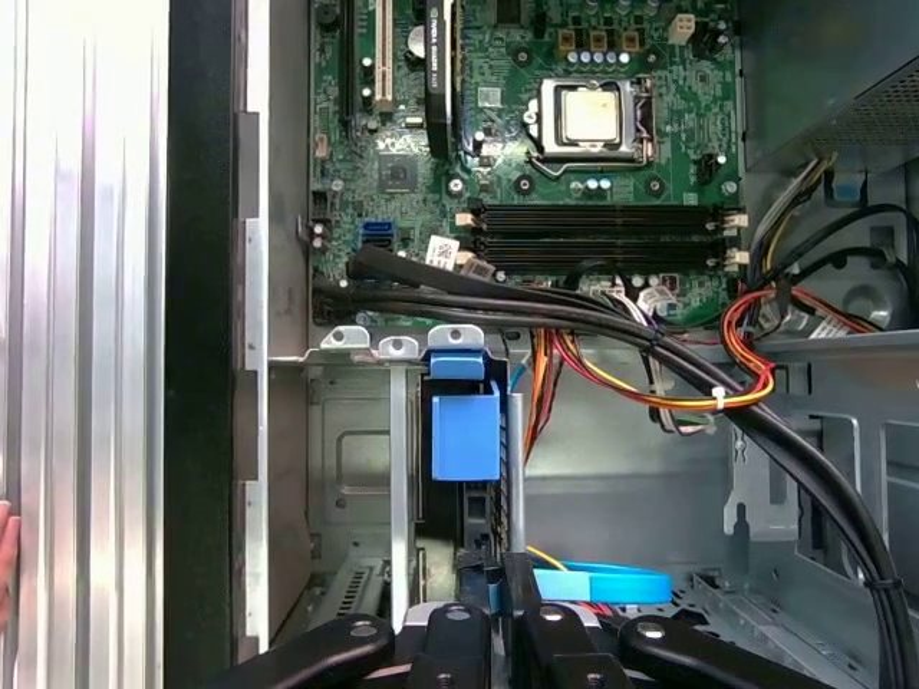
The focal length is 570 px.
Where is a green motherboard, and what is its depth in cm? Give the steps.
Pixel: (375, 168)
Endpoints: (312, 139), (738, 130)
Apparent span = sqrt((738 - 312)^2 + (139 - 130)^2) = 426 px
Physical span: about 24.6 cm
Depth = focal length * physical span / apparent span = 570 * 24.6 / 426 = 32.9 cm
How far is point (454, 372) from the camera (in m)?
0.173
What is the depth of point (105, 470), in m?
0.325
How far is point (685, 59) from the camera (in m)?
0.328
